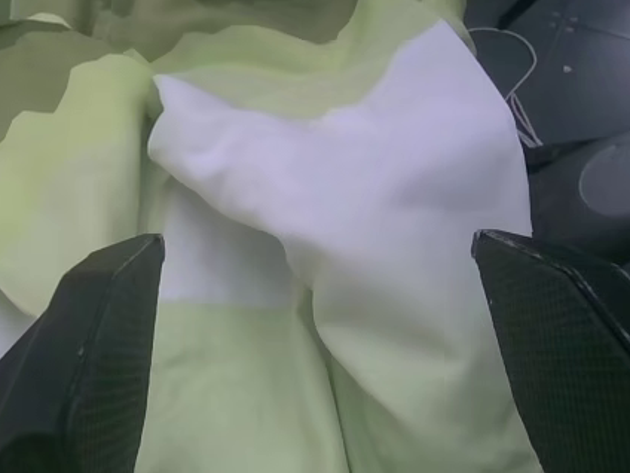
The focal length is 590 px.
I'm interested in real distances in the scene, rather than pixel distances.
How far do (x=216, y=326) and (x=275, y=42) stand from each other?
0.141 meters

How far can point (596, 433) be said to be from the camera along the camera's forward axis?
0.240ft

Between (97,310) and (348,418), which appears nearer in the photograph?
(97,310)

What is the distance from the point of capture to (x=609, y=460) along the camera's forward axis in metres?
0.071

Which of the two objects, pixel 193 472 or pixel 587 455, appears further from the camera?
pixel 193 472

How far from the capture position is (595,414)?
73 millimetres

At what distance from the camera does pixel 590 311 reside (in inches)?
2.90

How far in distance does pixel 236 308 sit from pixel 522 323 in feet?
0.458

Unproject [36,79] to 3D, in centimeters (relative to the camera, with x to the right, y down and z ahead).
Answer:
(-12.5, -7.1, 25.1)

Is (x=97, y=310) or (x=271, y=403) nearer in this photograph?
(x=97, y=310)

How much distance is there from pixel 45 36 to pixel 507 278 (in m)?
0.257

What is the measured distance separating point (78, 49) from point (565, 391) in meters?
0.257

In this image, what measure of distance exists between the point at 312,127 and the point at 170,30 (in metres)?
0.124

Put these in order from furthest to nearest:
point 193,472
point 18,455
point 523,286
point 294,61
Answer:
point 294,61 > point 193,472 > point 523,286 > point 18,455

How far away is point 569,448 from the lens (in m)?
0.079

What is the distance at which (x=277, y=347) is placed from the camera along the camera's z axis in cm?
21.0

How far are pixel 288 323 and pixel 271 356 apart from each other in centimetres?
1.4

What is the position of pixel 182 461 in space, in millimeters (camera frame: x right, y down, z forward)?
(-44, 74, 194)

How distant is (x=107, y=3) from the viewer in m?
0.301

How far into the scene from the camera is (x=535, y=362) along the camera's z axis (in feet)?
0.285

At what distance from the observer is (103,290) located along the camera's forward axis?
72 millimetres

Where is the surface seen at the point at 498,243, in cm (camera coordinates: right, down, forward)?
(2.9, 0.1, 9.8)

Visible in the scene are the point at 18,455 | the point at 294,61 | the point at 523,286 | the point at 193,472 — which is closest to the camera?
the point at 18,455
